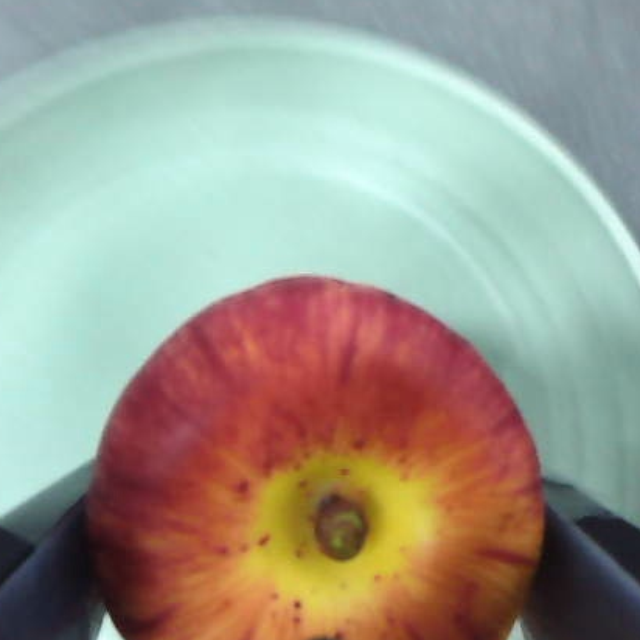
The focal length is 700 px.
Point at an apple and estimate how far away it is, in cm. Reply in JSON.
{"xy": [316, 473], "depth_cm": 9.0}
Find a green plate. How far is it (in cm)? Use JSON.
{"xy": [160, 170], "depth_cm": 19.8}
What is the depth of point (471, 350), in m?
0.096
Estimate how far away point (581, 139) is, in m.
0.189
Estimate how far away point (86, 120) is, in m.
0.202
